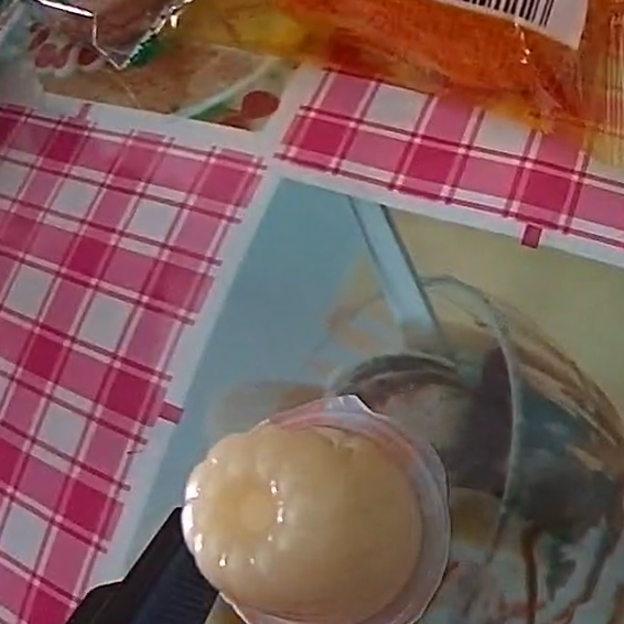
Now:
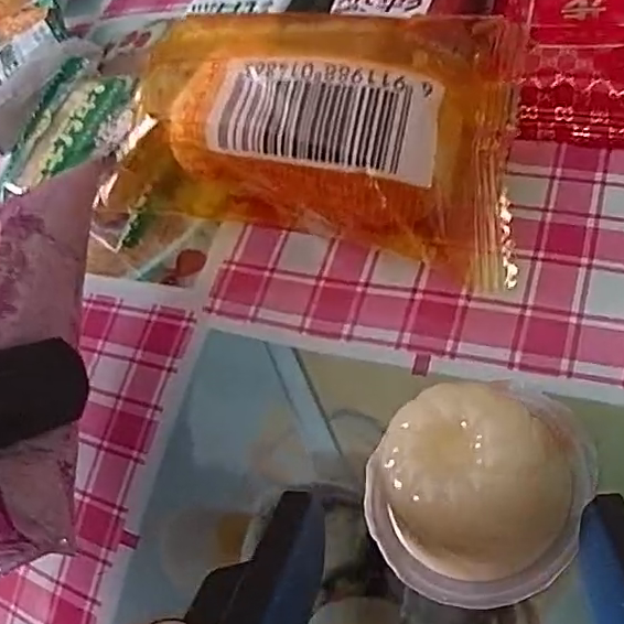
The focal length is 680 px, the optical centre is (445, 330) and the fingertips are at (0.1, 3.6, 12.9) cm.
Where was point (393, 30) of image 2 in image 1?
out of view
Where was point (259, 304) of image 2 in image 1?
[342, 156]
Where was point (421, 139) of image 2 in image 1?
out of view
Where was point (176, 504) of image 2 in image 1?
[232, 373]
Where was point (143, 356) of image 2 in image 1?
[198, 202]
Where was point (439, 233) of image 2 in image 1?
[569, 99]
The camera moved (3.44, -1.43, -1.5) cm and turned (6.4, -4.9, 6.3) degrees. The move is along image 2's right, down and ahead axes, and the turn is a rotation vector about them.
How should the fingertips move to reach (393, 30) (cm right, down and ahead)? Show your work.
Match in image 1: out of view, so can't triangulate
Depth by eye ≈ 14.0 cm
Right of the camera ≈ -1.2 cm
Down from the camera ≈ -6.7 cm
Offset = (right, down, depth) - fingertips = (-1.2, -6.7, 14.0) - (0.1, 3.6, 12.9) = (-1.3, -10.3, 1.1) cm
Would closing now pinch that exact spot? no
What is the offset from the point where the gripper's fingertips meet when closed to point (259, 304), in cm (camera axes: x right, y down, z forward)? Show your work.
Match in image 1: (342, 156)
Lens distortion: small
Without the rotation = (342, 156) rotated by (-6.4, 4.9, -6.3) degrees = (389, 245)
Parallax in x = 389 - 259 = 130 px
Pixels from centre = 389 - 445 = -56 px
Depth = (focal length · move right - pixels from centre · move ahead) / parallax = (680 · 3.44 - (-56) · (-1.5)) / 130 = (2339.2 - 84) / 130 = 2255.2 / 130 = 17.3 cm
Right of the camera = (x - centre x) · depth / focal length = (259 - 445) · 17.3 / 680 = -4.7 cm
Down from the camera = (y - centre y) · depth / focal length = (304 - 330) · 17.3 / 680 = -0.7 cm
Offset = (right, down, depth) - fingertips = (-4.7, -0.7, 17.3) - (0.1, 3.6, 12.9) = (-4.8, -4.3, 4.4) cm
Would closing now pinch that exact spot? no
